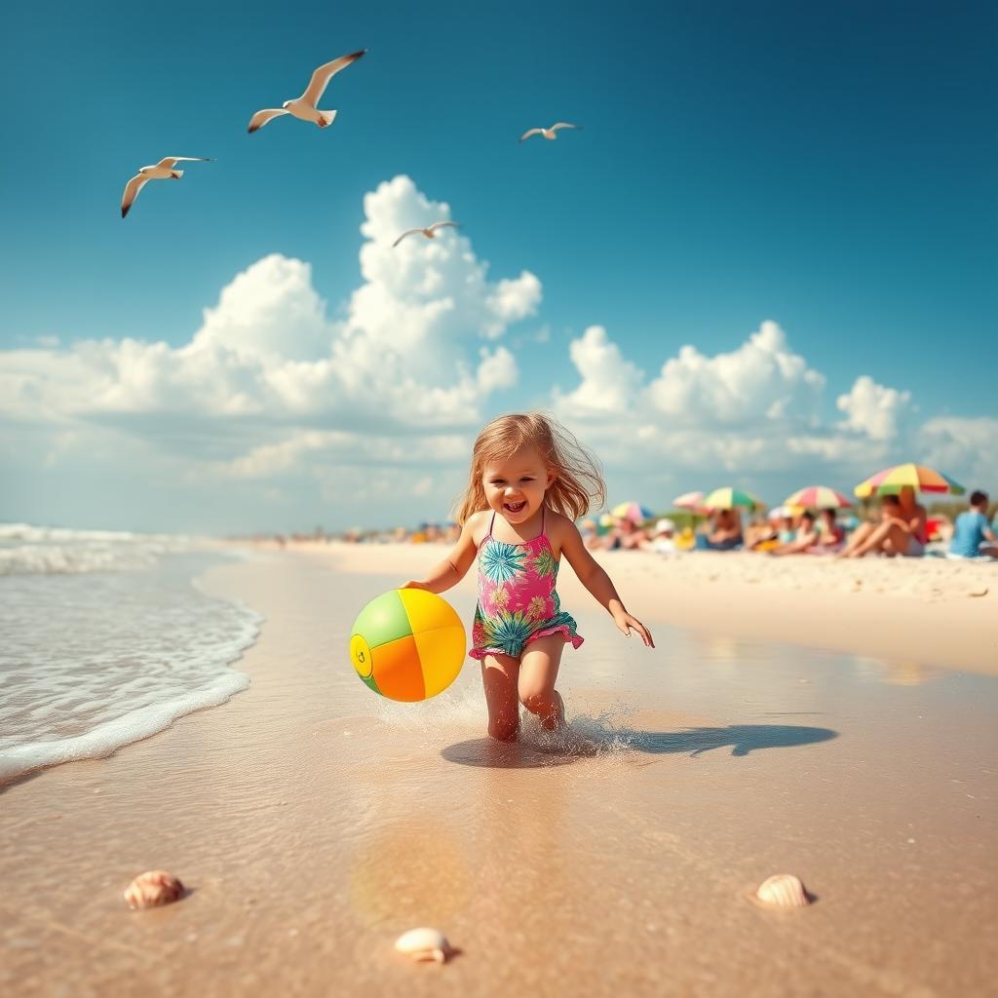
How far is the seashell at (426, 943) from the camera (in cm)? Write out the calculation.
Endpoints: (394, 943), (452, 948)
Actual size ~ 13.5 cm
Size in pixels = sqrt((452 - 394)**2 + (948 - 943)**2) = 58 px
Focal length ~ 800 px
Depth = focal length * actual size / size in pixels = 800 * 13.5 / 58 = 186.2 cm
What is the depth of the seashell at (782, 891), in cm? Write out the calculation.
Endpoints: (756, 894), (808, 894)
Actual size ~ 13.9 cm
Size in pixels = 808 - 756 = 52 px
Depth = focal length * actual size / size in pixels = 800 * 13.9 / 52 = 213.8 cm
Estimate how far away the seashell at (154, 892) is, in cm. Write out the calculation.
Endpoints: (123, 896), (183, 884)
Actual size ~ 16.4 cm
Size in pixels = sqrt((183 - 123)**2 + (896 - 884)**2) = 61 px
Depth = focal length * actual size / size in pixels = 800 * 16.4 / 61 = 215.1 cm
